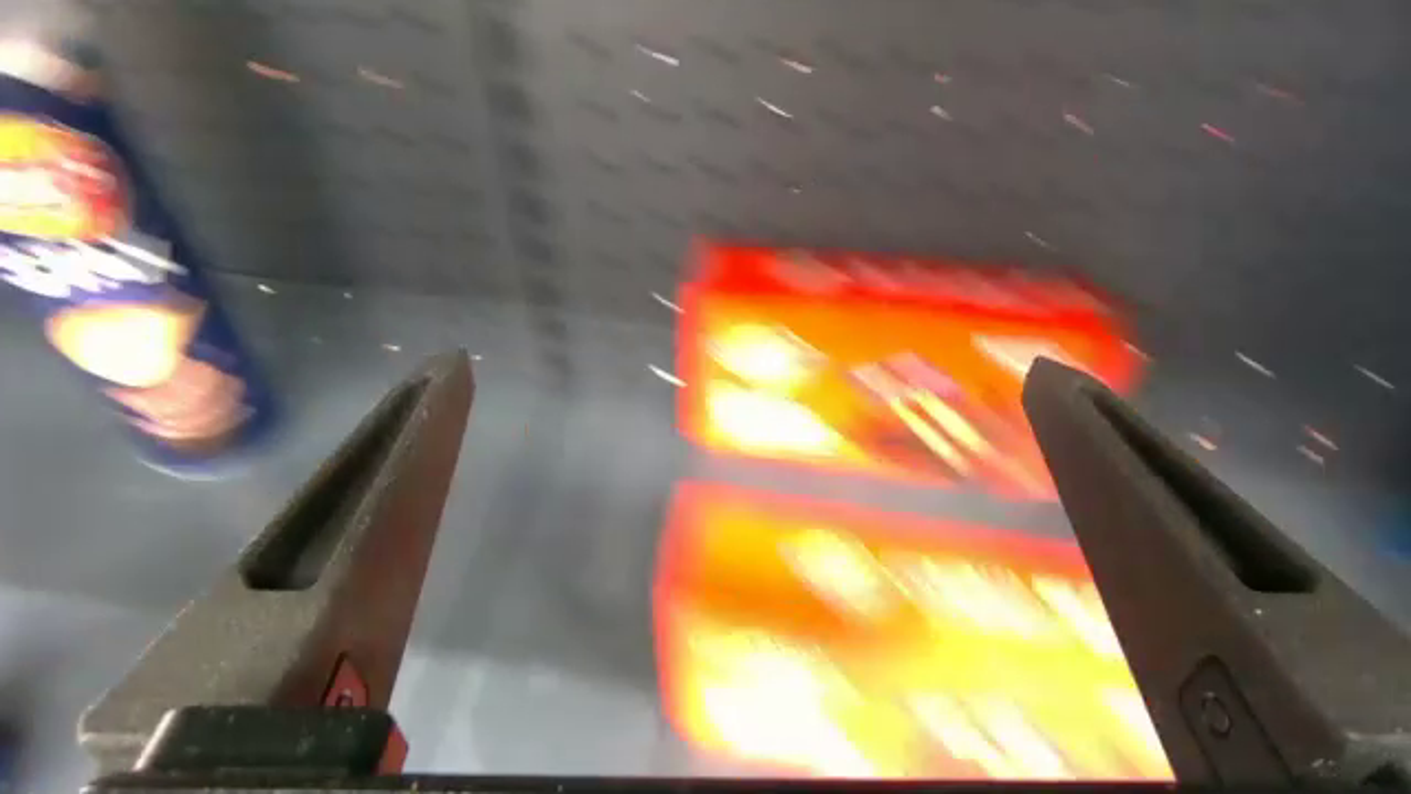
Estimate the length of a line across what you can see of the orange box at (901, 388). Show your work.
Physical size ≈ 11.7 cm
Opposite edges: (890, 474), (920, 260)
Size in the image = √((920 − 890)² + (474 − 260)²) = 216 px
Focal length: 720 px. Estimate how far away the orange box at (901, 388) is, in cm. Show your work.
Depth = focal length × physical size / size in the image = 720 × 11.7 / 216 = 39.0 cm
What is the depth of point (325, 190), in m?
0.38
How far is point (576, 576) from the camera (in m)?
0.34
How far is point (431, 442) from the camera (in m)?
0.10
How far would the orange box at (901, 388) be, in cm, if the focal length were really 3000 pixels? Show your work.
Depth = focal length × physical size / size in the image = 3000 × 11.7 / 216 = 162.5 cm
